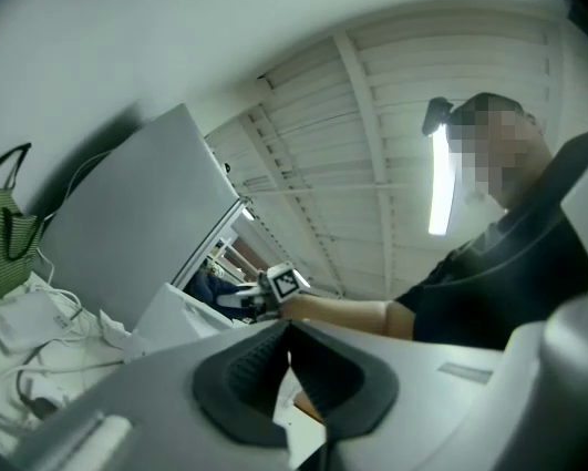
Would you say the spot at column 238, row 83 or the spot at column 292, row 197 is farther from the camera?
[A] the spot at column 292, row 197 [B] the spot at column 238, row 83
=> A
How much extra depth does the spot at column 244, row 143 have over the spot at column 166, row 264?
[A] 5.8 feet [B] 3.2 feet [C] 1.8 feet
=> A
What depth does the camera see the spot at column 265, row 205 at?
[A] 6.4 feet [B] 11.1 feet [C] 2.2 feet [D] 3.7 feet
=> B
distance from camera to the spot at column 401, row 256?
[A] 1.9 feet [B] 8.7 feet [C] 4.0 feet
=> B
What's the distance from my viewpoint to the spot at column 344, row 203?
[A] 2.2 feet [B] 1.1 feet [C] 4.1 feet [D] 7.8 feet
=> D
